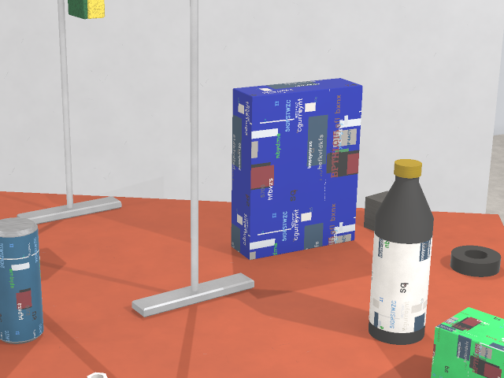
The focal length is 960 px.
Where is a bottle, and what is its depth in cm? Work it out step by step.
Pixel: (401, 260)
Edge pixels: (396, 344), (408, 159)
Span in the image = √((408 - 396)² + (344 - 159)²) = 185 px
Real span ≈ 21.1 cm
Distance from the camera = focal length · real span / span in the image = 960 · 21.1 / 185 = 109.5 cm
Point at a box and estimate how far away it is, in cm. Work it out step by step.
Pixel: (294, 165)
Edge pixels: (295, 250), (297, 82)
Span in the image = √((297 - 295)² + (250 - 82)²) = 168 px
Real span ≈ 23.5 cm
Distance from the camera = focal length · real span / span in the image = 960 · 23.5 / 168 = 134.3 cm
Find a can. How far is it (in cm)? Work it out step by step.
Pixel: (20, 281)
Edge pixels: (22, 218), (22, 342)
Span in the image = 342 - 218 = 124 px
Real span ≈ 13.9 cm
Distance from the camera = focal length · real span / span in the image = 960 · 13.9 / 124 = 107.6 cm
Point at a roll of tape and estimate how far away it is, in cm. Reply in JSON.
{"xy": [475, 261], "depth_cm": 127.4}
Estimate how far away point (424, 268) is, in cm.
106.4
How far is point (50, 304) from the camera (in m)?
1.17
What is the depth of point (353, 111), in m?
1.32
